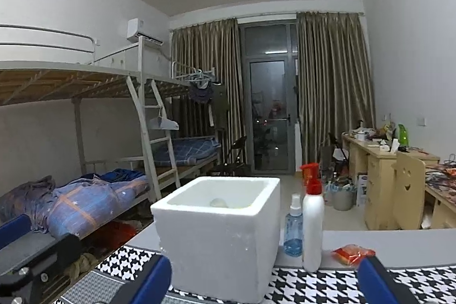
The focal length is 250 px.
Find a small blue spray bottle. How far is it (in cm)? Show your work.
Location: (294, 226)
Edge pixels: (292, 257), (295, 193)
Span in the image = √((295 - 292)² + (257 - 193)²) = 64 px
Actual span ≈ 13.3 cm
Depth = focal length × actual span / span in the image = 250 × 13.3 / 64 = 52.0 cm
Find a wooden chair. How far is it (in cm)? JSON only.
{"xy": [407, 188], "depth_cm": 110.4}
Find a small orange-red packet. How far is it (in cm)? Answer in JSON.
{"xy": [354, 253], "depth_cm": 44.0}
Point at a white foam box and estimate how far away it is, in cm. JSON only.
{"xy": [219, 236], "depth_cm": 32.7}
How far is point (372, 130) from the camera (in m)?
2.866
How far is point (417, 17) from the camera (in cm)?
150.4
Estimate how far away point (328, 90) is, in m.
3.464
